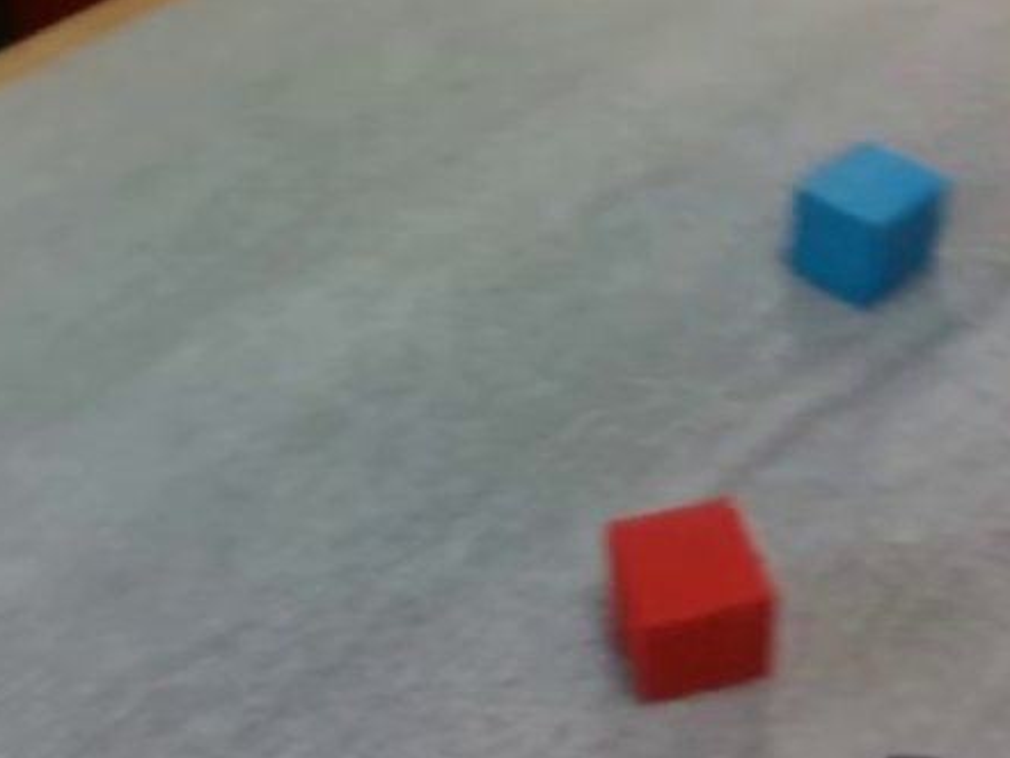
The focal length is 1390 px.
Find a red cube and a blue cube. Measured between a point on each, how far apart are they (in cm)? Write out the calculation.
Red cube: at (688, 575), depth ≈ 36.0 cm
Blue cube: at (866, 209), depth ≈ 44.1 cm
Gap in the image plane ≈ 12.4 cm
Depth gap = 44.1 − 36.0 = 8.1 cm
Total distance = √(gap in the image plane² + depth gap²) = √(12.4² + 8.1²) = 14.8 cm
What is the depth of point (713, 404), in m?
0.430
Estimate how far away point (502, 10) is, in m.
0.578
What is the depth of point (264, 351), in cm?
46.3
